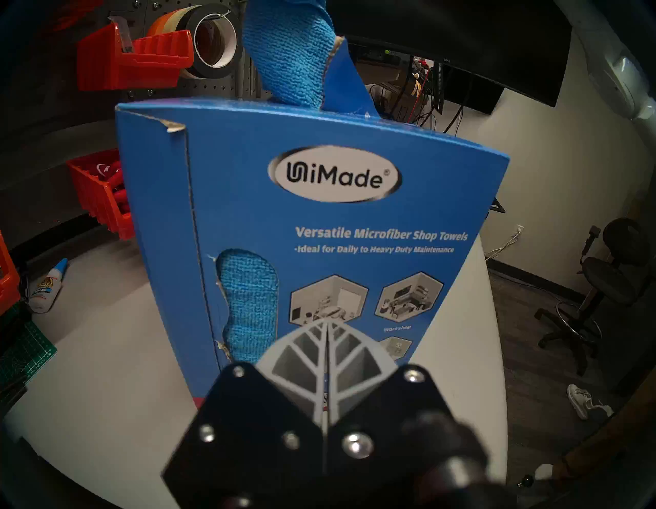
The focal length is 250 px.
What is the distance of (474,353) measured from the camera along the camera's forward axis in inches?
12.22

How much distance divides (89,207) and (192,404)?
282 mm

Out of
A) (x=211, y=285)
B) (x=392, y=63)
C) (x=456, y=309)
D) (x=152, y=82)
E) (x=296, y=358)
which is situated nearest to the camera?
(x=296, y=358)

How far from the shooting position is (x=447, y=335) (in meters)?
0.333

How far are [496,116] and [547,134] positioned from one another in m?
0.476

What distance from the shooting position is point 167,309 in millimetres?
125

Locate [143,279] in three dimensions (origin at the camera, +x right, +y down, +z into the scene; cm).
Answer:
(-26.4, 3.3, 33.0)

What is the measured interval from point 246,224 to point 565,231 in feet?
9.709

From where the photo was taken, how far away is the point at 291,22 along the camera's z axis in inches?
4.80

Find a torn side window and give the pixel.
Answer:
[248, 294]

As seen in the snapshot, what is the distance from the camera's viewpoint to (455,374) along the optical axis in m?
0.279

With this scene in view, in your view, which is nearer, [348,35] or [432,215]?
[432,215]

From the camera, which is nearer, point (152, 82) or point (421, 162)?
point (421, 162)

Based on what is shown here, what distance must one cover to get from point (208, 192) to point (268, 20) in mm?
111

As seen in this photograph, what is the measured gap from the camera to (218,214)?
0.103 m

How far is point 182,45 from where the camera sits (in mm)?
245

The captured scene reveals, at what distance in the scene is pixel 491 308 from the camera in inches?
15.56

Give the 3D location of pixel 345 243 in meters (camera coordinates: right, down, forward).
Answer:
(0.009, -0.006, 0.124)
